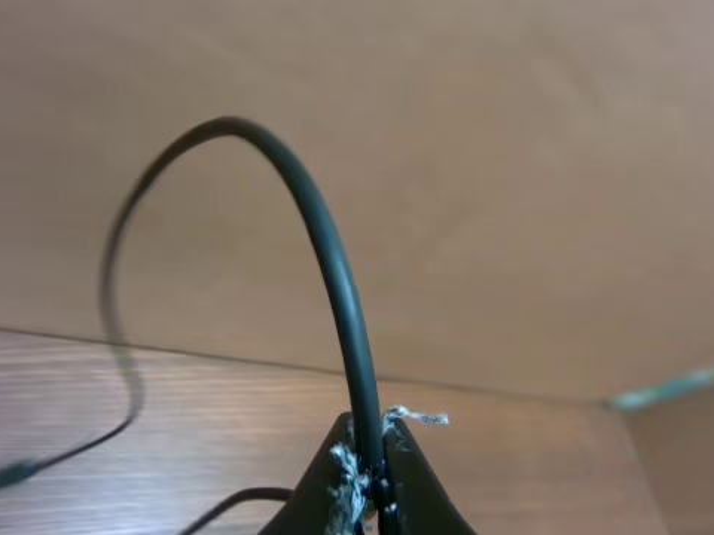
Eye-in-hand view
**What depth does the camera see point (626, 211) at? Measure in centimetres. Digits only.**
39.1

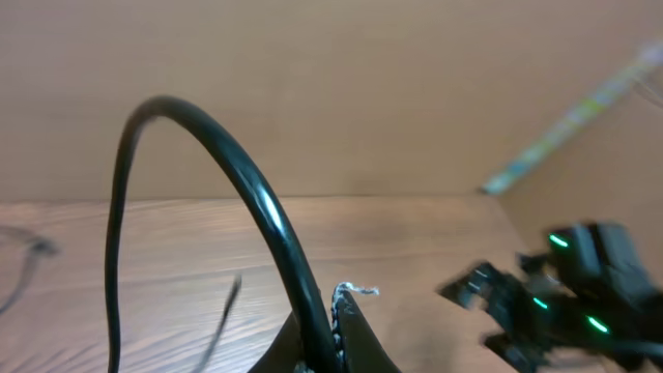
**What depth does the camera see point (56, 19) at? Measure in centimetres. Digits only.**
37.6

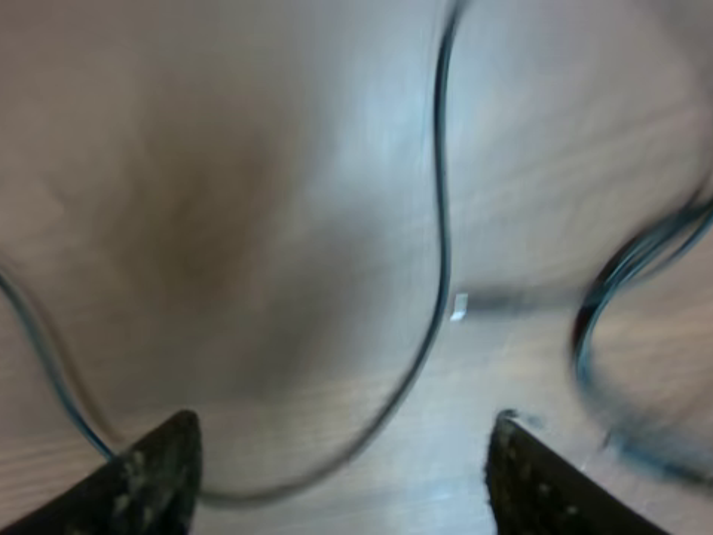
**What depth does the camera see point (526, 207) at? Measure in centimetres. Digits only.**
24.1

